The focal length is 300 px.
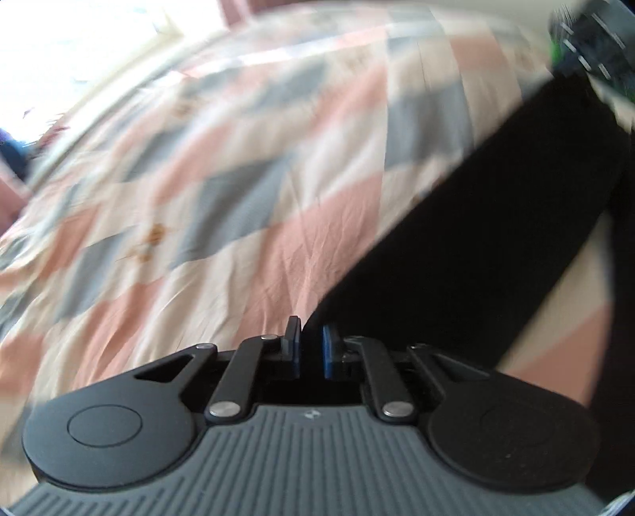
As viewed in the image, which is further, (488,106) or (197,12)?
(197,12)

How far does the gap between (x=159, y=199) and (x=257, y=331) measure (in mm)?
258

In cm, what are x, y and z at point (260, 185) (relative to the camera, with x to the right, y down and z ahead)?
(-6.0, -8.3, 34.7)

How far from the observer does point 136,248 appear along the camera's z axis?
1.130 ft

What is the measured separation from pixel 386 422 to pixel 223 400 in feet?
0.13

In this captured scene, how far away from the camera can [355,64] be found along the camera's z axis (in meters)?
0.45

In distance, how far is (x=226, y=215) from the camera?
33.4 centimetres

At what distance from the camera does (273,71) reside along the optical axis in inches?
20.62

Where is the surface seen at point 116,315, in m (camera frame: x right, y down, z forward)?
(-0.231, 0.072, 0.296)

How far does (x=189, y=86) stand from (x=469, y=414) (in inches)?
30.79

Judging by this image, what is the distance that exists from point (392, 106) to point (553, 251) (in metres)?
0.27

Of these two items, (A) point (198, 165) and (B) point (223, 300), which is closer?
(B) point (223, 300)

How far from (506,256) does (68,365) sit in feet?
1.66

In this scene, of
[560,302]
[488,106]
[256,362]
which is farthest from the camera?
[488,106]

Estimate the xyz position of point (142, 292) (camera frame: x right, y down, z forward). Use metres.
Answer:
(-0.195, 0.043, 0.305)

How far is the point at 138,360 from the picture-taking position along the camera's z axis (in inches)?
10.04

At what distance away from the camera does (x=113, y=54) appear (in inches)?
55.39

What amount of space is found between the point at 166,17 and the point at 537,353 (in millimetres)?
2547

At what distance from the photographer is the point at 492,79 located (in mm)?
329

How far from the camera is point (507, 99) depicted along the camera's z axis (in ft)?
1.02

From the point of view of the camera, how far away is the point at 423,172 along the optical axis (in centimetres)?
28.6

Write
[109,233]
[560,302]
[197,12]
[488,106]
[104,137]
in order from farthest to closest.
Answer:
[197,12]
[104,137]
[109,233]
[488,106]
[560,302]

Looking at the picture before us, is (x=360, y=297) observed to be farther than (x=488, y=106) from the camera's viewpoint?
No
